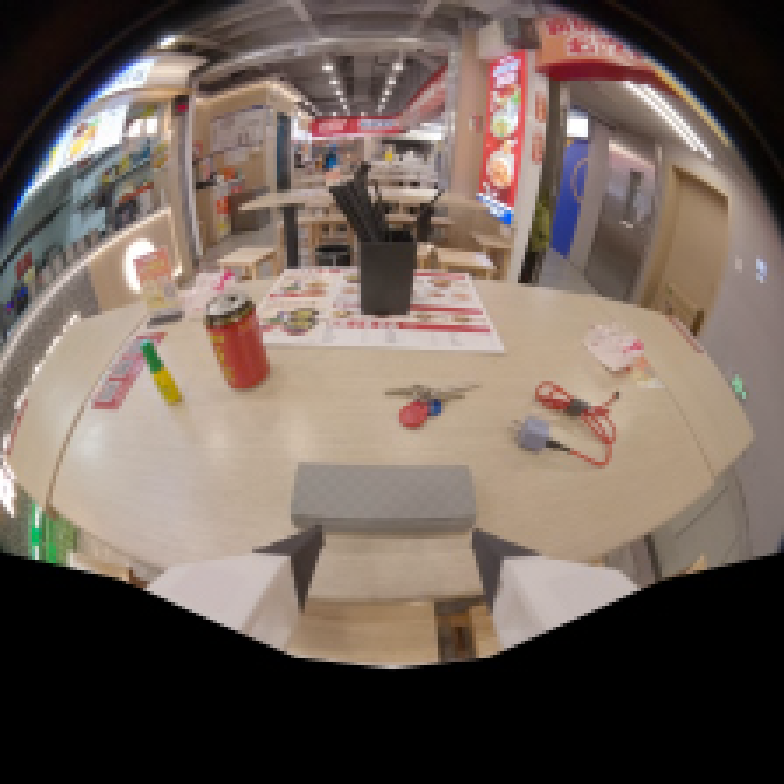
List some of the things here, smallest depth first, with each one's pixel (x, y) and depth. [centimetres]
1. charger with red cable: [533, 432], 29.7 cm
2. red soda can: [232, 323], 29.8 cm
3. wooden stool: [327, 631], 37.6 cm
4. wooden stool: [484, 635], 38.0 cm
5. crumpled tissue packet: [617, 348], 41.1 cm
6. paper menu placemat: [306, 306], 50.6 cm
7. wooden stool: [243, 260], 153.1 cm
8. wooden stool: [456, 260], 155.9 cm
9. wooden stool: [425, 253], 158.1 cm
10. wooden stool: [491, 243], 189.8 cm
11. wooden stool: [439, 225], 235.9 cm

